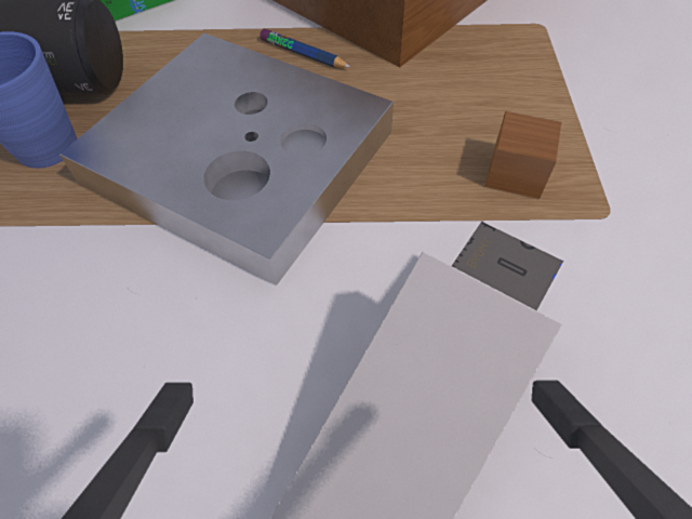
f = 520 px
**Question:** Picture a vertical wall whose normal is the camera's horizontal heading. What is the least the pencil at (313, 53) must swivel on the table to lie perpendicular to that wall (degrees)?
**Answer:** 56 degrees.

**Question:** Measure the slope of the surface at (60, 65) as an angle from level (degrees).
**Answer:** 77 degrees.

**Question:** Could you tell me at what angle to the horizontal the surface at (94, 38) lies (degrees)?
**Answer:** 90 degrees.

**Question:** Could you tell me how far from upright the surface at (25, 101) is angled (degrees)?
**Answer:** 7 degrees.

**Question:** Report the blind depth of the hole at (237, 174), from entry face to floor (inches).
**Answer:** 0.8 in.

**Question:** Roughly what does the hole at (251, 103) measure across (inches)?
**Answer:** 1.0 in.

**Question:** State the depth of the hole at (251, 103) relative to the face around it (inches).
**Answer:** 0.7 in.

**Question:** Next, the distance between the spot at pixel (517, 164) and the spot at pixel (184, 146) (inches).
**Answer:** 9.0 in.

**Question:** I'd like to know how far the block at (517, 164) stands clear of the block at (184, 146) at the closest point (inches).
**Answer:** 3.1 in.

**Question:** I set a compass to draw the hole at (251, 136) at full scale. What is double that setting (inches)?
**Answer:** 0.4 in.

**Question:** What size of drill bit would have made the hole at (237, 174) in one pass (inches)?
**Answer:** 1.7 in.

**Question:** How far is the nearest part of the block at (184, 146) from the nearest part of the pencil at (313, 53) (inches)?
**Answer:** 1.7 in.

